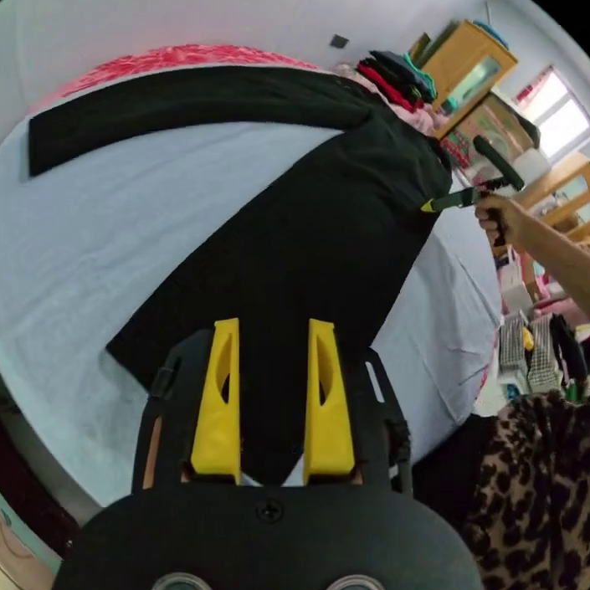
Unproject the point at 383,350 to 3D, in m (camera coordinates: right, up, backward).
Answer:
(0.118, -0.069, -0.295)

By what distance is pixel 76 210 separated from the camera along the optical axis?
0.669 ft

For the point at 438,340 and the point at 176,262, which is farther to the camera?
the point at 438,340

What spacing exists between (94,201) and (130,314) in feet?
0.554

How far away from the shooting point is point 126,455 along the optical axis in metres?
0.145

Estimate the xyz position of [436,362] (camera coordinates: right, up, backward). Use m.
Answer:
(0.228, -0.100, -0.331)

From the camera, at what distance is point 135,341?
18.3 cm

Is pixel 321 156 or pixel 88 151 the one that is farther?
pixel 321 156

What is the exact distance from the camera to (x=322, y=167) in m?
0.376

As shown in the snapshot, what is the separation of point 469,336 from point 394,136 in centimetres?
51.7

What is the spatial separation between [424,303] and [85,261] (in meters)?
0.476

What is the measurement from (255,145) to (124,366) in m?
0.382

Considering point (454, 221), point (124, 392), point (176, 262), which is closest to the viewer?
point (124, 392)

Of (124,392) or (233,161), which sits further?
(233,161)

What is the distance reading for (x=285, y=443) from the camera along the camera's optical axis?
194 mm

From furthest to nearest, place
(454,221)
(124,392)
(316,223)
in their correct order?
(454,221) > (316,223) > (124,392)

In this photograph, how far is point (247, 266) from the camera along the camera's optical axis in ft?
0.837

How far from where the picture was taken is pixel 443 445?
0.932 feet

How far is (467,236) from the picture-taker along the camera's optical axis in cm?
56.0

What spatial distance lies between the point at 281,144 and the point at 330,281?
28.2 cm

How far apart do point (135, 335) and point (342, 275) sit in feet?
0.799

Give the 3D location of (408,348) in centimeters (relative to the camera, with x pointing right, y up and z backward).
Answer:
(16.6, -7.2, -31.5)

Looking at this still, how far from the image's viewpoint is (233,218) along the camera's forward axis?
27.5cm
